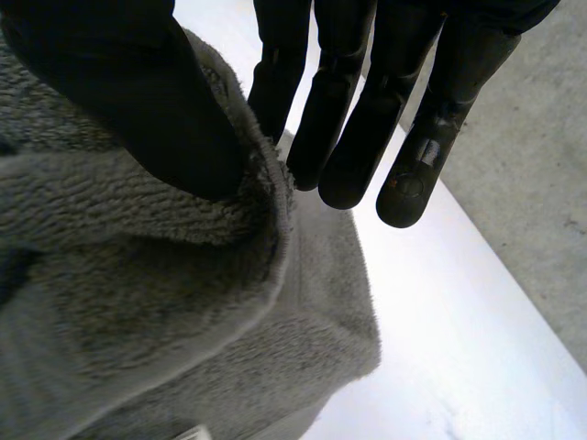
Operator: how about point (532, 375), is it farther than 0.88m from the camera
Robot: Nope
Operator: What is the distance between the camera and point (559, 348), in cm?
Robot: About 51.3cm.
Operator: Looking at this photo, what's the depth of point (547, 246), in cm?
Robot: Somewhere near 52.4cm.
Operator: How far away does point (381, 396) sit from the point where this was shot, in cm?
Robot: It's 22.3cm away.
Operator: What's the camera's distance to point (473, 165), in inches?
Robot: About 21.7in from the camera.
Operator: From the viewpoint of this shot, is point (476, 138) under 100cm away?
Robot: Yep
